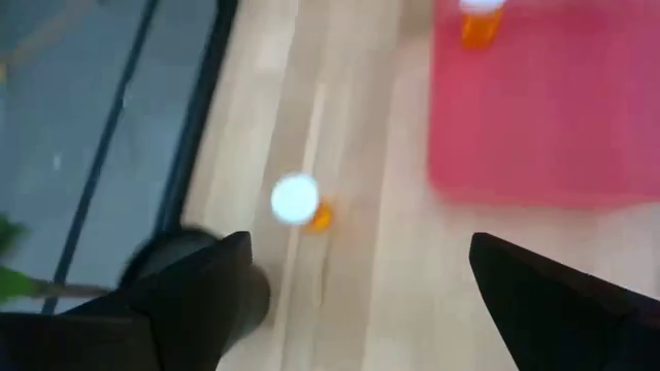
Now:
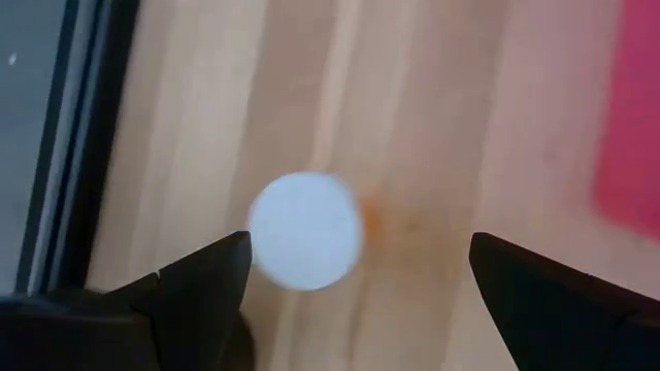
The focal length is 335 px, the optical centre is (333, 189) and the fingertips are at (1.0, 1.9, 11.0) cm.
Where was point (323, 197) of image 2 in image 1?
[305, 188]
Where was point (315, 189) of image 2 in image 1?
[302, 184]
